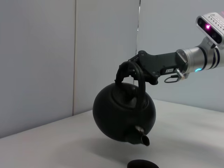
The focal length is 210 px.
> Which one is deeper in the image, the pale wall @ (52, 52) or the teapot @ (120, 113)?
pale wall
> Estimate the distance from the camera to pixel (6, 150). Give it in cm. No need to be exact.
43
> Give an estimate of the distance between the handle @ (141, 84) and the teapot @ (120, 113). Give it in cm. No need to be exact.
6
